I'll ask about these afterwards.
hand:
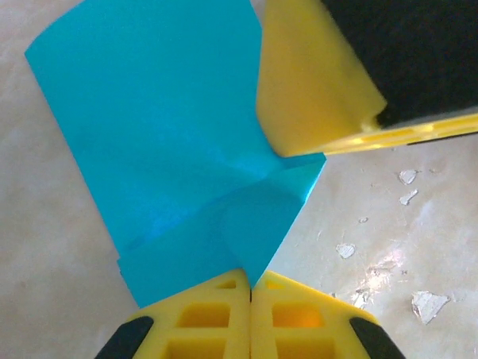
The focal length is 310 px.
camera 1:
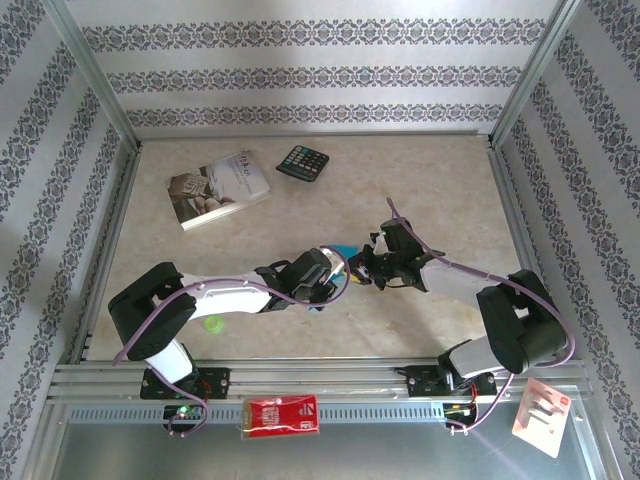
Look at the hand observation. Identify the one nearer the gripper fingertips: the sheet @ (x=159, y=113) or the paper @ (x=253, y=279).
That would be the paper.
